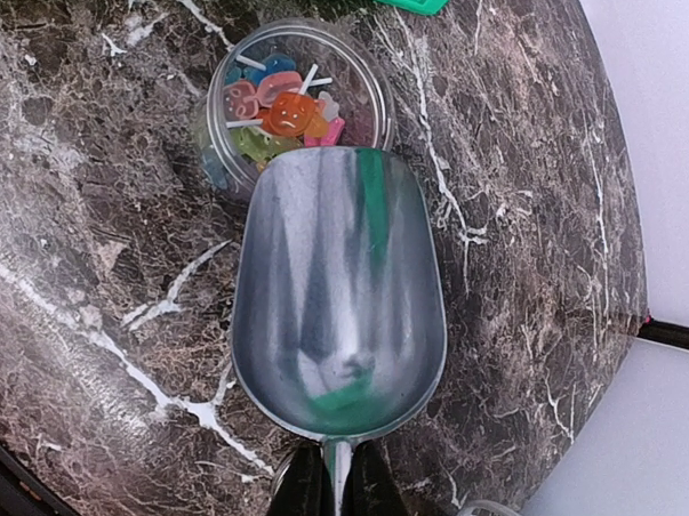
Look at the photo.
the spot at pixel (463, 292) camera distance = 12in
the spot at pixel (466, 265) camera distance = 11in
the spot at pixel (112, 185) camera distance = 7in
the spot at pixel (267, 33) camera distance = 6in
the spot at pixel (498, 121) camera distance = 12in
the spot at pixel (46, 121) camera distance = 6in
